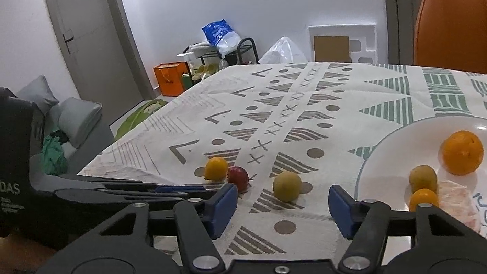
How far do you reckon the orange seen at (462, 149) is from the yellow-green fruit seen at (287, 185)?
The distance is about 16.2 centimeters.
Let me know the depth of the yellow-green fruit seen at (287, 185).
Around 22.3 centimeters.
Measure the width of the yellow-green fruit seen at (287, 185) from the image.
Roughly 2.5 centimeters.
